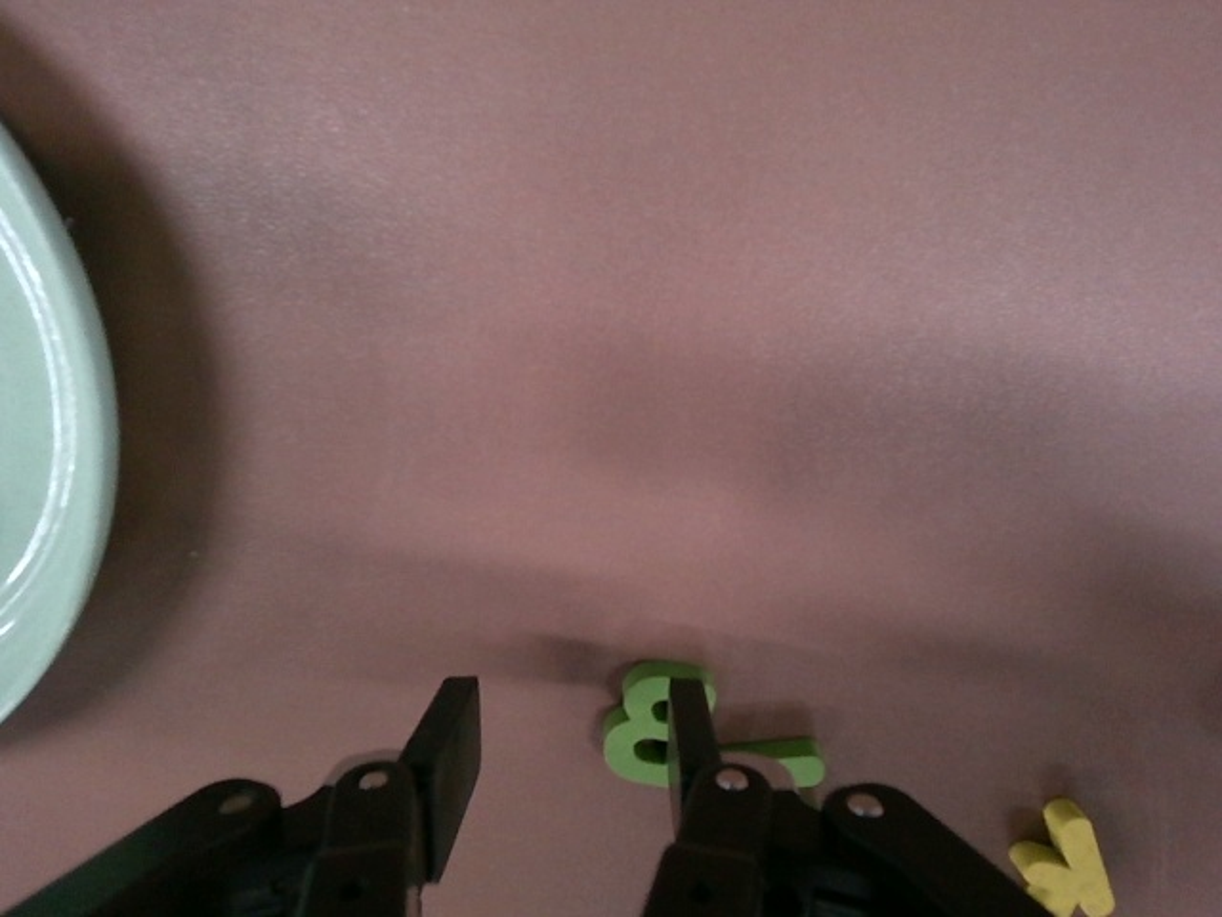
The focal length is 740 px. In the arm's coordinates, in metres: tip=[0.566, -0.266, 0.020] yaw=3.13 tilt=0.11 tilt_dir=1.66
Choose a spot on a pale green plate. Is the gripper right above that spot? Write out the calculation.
Pale green plate: at (58, 392)
Going straight down, the gripper lands at: (575, 685)
Offset right in the picture: about -0.097 m
Offset up in the picture: about 0.082 m
Picture right, in the arm's axes = (cos(yaw), sin(yaw)) = (cos(3.13), sin(3.13)) = (-1.000, 0.012)
Picture up, in the arm's axes = (-sin(yaw), cos(yaw)) = (-0.012, -1.000)
Move = offset right * picture right + offset up * picture up = -0.097 * (-1.000, 0.012) + 0.082 * (-0.012, -1.000) = (0.096, -0.083) m
Goal = tip + move = (0.566, -0.266) + (0.096, -0.083) = (0.662, -0.349) m
Distance to move = sqrt(0.096^2 + (-0.083)^2) = 0.127 m
Lined up (within 0.02 m)? 0.127 >= 0.02, so no
